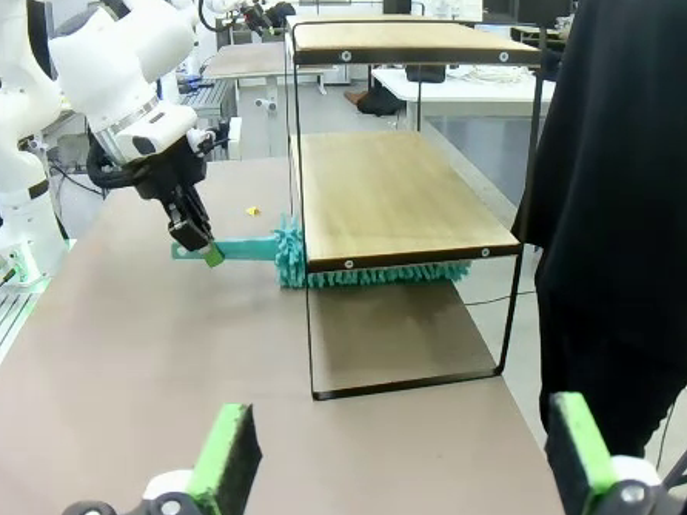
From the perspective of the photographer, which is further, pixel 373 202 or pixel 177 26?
pixel 177 26

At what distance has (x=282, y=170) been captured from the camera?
119.2cm

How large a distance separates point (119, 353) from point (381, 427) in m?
0.34

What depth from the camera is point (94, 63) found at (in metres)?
0.51

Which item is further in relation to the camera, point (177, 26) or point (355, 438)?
point (177, 26)

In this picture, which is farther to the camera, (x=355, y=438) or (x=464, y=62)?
(x=355, y=438)

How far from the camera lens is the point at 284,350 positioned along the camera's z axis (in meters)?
0.63

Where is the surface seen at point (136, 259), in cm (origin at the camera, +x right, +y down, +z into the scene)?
(-33.7, 0.5, 87.5)

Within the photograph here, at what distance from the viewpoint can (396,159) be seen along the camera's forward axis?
2.319ft

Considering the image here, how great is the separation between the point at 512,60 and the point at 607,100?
20.6 centimetres

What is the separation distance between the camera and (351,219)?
562 millimetres

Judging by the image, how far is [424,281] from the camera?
2.399 feet

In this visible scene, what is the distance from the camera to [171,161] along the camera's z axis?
57.5 cm

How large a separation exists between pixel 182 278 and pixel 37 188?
1.514ft

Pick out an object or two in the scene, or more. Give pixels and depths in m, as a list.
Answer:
- black shirt (681, 138): 0.490 m

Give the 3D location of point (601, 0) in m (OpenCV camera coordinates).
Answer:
(0.302, -0.302, 0.567)

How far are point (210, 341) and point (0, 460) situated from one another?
285 mm

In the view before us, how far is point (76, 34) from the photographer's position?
0.50 metres
